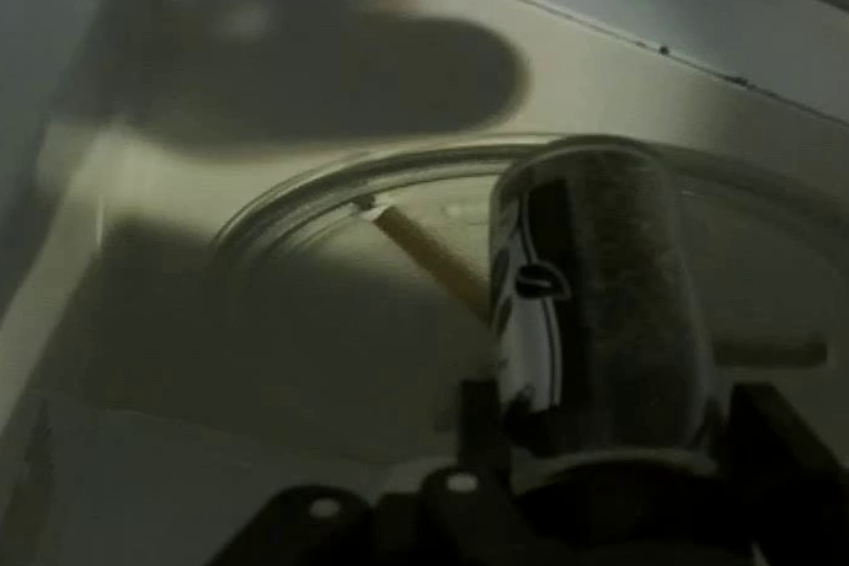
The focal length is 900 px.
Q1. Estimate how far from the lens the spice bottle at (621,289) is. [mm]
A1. About 171 mm from the camera.

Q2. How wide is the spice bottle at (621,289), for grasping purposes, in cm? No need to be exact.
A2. Around 4 cm across.

